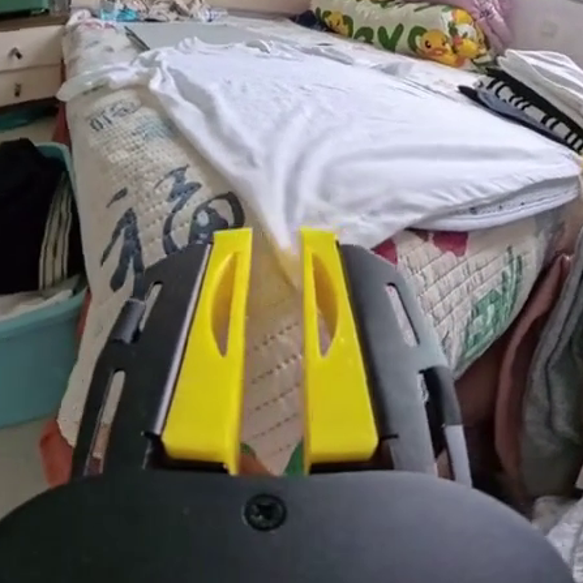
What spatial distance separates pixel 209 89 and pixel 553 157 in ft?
1.878

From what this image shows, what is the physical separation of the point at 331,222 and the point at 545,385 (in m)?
0.502

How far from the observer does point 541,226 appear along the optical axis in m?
0.470

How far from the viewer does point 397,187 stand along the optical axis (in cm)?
30.2

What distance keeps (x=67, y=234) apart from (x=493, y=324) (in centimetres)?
72.1

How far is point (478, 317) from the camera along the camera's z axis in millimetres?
358

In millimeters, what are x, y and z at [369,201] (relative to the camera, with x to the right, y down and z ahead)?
(62, -69, 277)

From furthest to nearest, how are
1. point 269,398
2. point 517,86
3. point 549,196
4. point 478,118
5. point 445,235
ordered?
point 517,86
point 478,118
point 549,196
point 445,235
point 269,398

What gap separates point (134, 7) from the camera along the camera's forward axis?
1490 millimetres

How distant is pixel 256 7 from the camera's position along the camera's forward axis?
7.259 ft

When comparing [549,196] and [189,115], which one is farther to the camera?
[549,196]

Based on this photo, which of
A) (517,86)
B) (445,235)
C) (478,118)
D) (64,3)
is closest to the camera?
(445,235)

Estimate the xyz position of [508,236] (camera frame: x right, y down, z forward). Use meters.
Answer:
(0.261, -0.056, 0.395)

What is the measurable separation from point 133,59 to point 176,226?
706 millimetres

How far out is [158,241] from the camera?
240 mm

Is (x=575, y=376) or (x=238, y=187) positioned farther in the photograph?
(x=575, y=376)

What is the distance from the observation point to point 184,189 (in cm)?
26.7

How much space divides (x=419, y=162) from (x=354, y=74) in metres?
0.455

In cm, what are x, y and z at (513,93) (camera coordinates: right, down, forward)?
(58.7, -48.2, 75.3)

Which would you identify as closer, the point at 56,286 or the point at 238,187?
the point at 238,187

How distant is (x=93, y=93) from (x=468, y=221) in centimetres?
57.8

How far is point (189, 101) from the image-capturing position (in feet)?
1.353

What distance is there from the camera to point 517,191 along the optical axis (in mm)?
389
